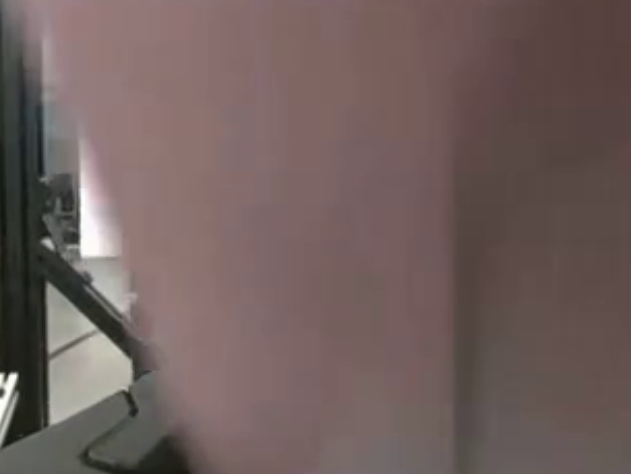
Need depth of point (34, 441) from the camera. No need to be exact. Answer in a sentence.
Answer:
The camera is 3 inches from point (34, 441).
Is point (7, 326) or point (394, 388) the nearer one? Answer in a sentence.
Answer:
That would be point (394, 388).
How far away does point (42, 193) sit from the point where this was shot? No need to be exact. Tell me briefly.
Answer:
Roughly 27 inches.
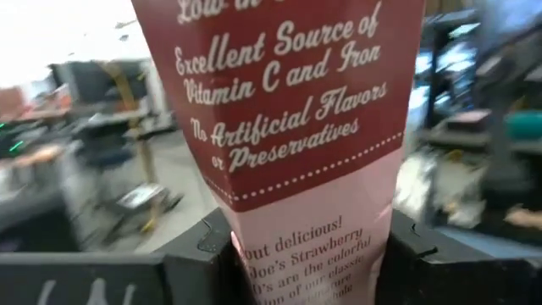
Need depth of point (141, 162) from the camera. No need to be exact. Answer in a sentence.
Answer:
The camera is 99 inches from point (141, 162).
Is point (355, 285) or point (110, 207) the nearer one? Answer in a sentence.
Answer:
That would be point (355, 285).
How far away does point (330, 202) sit from the point where this was shot? No need to be exact. Tell me briefly.
Answer:
Roughly 2 inches.
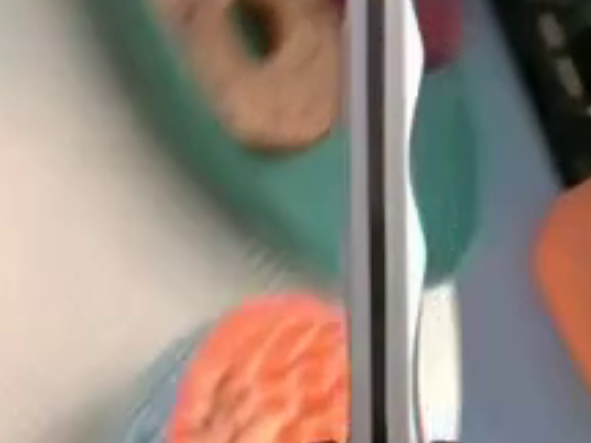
Need depth of point (17, 15) from the camera. No need to be exact. Answer in a sentence.
Answer:
The camera is 11 inches from point (17, 15).
Is point (589, 141) or point (122, 293) the nearer one? Answer in a sentence.
Answer:
That would be point (122, 293).
How far away does point (221, 61) sit from the point where this was shot? No need to be exact. Tell me briefly.
Answer:
Roughly 13 inches.
